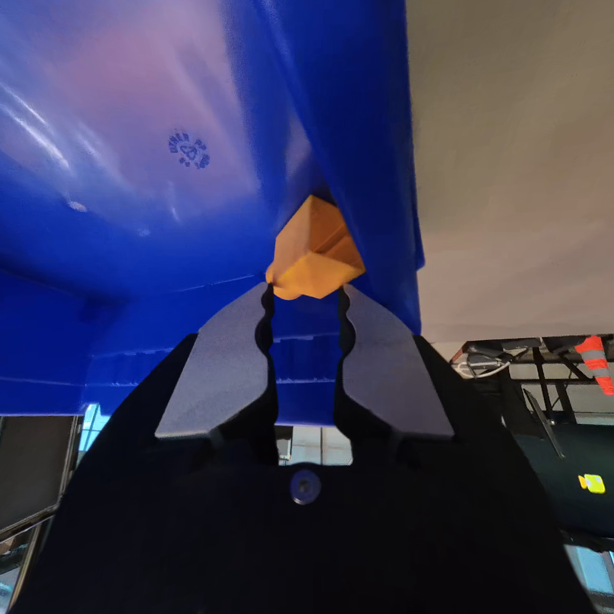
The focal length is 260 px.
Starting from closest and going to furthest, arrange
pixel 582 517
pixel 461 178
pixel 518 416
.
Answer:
pixel 461 178
pixel 518 416
pixel 582 517

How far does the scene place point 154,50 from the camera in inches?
2.82

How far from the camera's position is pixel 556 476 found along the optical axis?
2.605 meters

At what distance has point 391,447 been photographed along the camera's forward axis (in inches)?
2.46

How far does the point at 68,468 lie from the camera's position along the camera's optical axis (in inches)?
32.03

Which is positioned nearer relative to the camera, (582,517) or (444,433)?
(444,433)

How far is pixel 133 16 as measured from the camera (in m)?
0.066

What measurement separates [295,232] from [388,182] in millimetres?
71

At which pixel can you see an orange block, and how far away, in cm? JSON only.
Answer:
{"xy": [312, 262], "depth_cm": 11.0}

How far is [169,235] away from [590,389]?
5535mm

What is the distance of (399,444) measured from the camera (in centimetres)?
6.2

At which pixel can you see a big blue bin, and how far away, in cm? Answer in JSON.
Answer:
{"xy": [149, 199], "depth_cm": 12.3}

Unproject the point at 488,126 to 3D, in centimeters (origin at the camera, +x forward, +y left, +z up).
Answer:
(9.0, -6.3, 6.3)

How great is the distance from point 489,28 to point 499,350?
18.53 inches

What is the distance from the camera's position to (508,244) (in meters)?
0.151

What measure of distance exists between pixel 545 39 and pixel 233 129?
0.093 m

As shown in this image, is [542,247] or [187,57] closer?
[187,57]

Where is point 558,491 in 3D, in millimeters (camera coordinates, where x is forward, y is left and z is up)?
(2563, -2506, -1841)

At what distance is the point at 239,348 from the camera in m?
0.086
